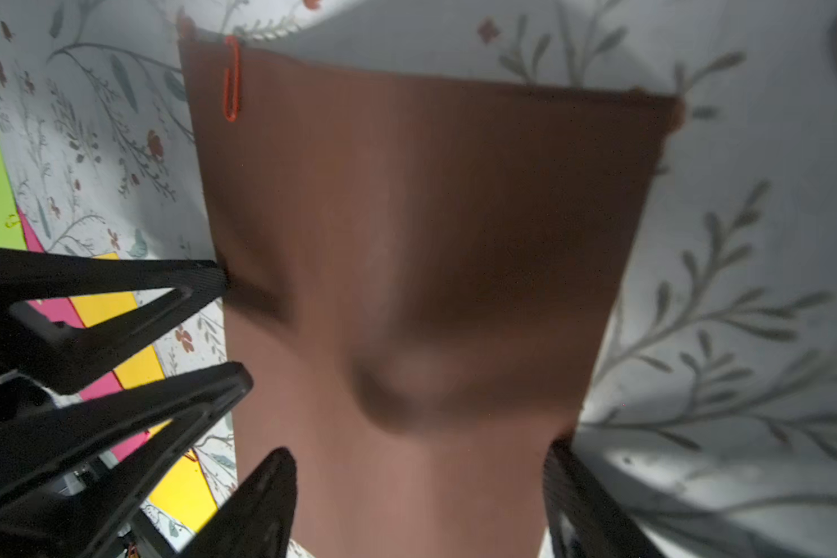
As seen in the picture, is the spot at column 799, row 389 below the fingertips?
no

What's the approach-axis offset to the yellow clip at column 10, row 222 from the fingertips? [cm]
22.0

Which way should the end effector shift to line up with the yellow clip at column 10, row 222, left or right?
left

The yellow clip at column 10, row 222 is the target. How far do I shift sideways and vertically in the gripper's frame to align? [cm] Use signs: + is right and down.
[-33.9, 2.6]

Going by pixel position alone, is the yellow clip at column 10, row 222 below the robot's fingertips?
no

